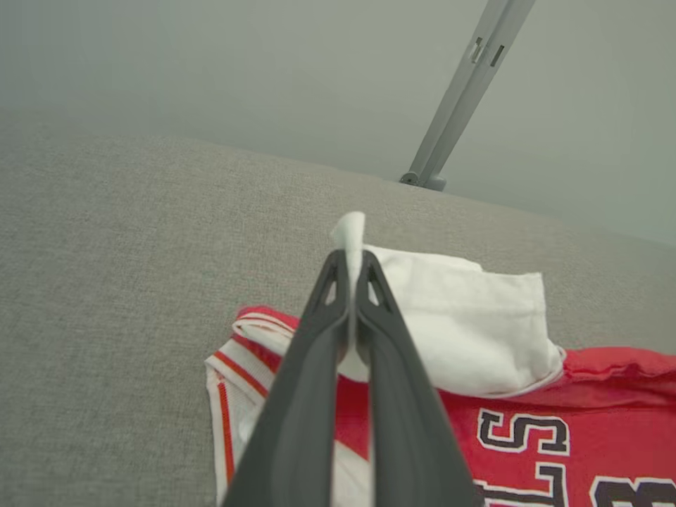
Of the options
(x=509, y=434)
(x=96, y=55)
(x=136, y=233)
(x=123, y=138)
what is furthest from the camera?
(x=96, y=55)

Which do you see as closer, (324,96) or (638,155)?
(324,96)

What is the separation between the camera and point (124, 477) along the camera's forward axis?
5.60 inches

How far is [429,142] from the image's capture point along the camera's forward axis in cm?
66.4

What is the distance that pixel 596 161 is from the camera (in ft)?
2.34

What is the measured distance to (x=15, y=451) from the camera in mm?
136

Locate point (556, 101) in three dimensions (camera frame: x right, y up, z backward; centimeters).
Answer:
(40.9, 28.6, -62.0)

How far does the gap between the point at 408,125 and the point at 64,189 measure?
0.55 m

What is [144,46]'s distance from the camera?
0.51 metres

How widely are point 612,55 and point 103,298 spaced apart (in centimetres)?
81.2

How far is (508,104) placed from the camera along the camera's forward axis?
0.62 meters

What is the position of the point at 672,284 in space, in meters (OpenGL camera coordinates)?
(0.418, -0.039, -0.412)

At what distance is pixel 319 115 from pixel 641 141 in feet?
2.20

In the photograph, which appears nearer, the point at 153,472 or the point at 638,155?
the point at 153,472

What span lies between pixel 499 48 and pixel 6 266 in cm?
68.7

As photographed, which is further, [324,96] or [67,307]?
[324,96]

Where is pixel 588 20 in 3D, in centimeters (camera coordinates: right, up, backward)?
(41.1, 38.3, -52.7)

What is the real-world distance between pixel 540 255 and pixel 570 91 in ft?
1.47

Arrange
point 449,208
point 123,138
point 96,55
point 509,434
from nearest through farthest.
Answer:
point 509,434
point 123,138
point 449,208
point 96,55

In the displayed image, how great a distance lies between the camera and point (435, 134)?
65.2cm

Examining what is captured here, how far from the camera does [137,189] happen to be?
262 millimetres

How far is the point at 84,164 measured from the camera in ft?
0.88

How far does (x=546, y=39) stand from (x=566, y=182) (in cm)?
32.5
